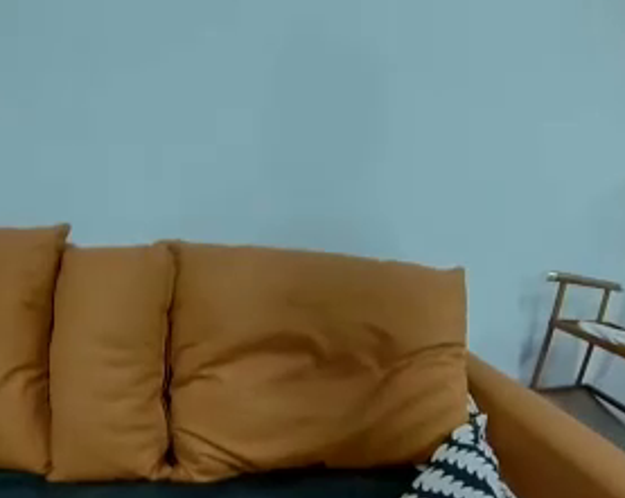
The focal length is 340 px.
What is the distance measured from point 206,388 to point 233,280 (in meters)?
0.16

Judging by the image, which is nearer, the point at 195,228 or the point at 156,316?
the point at 156,316

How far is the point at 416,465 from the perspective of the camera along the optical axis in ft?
1.48

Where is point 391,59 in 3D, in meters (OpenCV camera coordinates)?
(0.139, -0.373, 0.653)

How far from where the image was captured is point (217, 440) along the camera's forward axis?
417mm

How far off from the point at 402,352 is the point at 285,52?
552mm

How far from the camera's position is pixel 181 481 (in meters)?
0.40

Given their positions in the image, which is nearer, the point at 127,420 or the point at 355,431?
the point at 127,420

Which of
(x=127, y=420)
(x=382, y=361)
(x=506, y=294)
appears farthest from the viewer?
(x=506, y=294)

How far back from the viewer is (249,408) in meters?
0.44

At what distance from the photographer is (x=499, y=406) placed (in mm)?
512

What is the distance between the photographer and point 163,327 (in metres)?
0.47

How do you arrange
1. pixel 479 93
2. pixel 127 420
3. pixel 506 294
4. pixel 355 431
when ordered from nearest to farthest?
1. pixel 127 420
2. pixel 355 431
3. pixel 479 93
4. pixel 506 294

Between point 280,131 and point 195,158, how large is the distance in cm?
15.0

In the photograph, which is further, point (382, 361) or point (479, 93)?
point (479, 93)

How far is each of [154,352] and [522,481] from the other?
2.037ft

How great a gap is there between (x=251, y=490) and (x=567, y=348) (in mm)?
1043

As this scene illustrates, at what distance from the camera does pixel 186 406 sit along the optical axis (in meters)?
0.44

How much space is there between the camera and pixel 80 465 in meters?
0.36

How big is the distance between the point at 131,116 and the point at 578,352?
1.32m

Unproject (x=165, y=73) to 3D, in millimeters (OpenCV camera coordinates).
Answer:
(-240, -298, 561)

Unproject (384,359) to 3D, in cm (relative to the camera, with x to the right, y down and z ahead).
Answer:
(11.1, 16.9, 50.1)

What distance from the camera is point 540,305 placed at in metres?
0.83
